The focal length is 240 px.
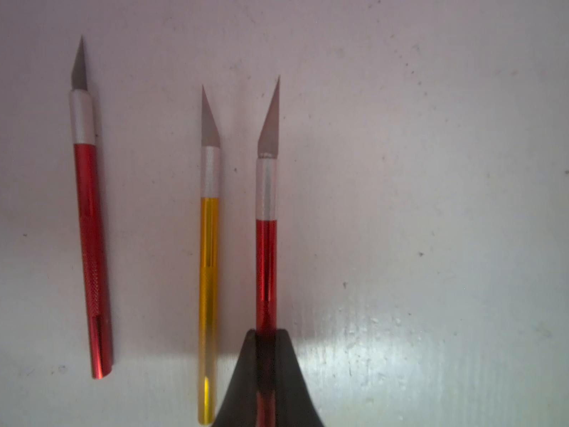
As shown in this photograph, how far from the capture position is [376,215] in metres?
0.106

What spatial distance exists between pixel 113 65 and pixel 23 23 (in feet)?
0.134

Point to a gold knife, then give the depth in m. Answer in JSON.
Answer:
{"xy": [208, 280], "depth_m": 0.099}

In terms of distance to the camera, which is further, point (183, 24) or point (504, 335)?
point (504, 335)

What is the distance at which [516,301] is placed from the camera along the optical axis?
113 mm

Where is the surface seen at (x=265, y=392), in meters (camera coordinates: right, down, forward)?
(-0.007, 0.061, 0.088)

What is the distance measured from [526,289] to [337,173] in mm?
95

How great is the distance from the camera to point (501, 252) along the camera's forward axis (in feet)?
0.365

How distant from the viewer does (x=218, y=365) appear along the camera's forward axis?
0.107 m

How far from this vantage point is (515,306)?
11.4 centimetres

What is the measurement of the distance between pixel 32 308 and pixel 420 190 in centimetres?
17.6

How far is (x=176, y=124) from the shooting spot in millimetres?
97

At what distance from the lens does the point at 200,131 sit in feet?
0.321

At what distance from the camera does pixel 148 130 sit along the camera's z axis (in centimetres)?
9.6

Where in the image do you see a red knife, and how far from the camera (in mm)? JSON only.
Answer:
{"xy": [90, 236], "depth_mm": 93}

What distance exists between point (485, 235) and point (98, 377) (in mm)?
177

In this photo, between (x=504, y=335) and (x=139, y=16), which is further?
(x=504, y=335)

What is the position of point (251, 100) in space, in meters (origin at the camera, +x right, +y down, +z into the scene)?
(-0.014, -0.044, 0.099)
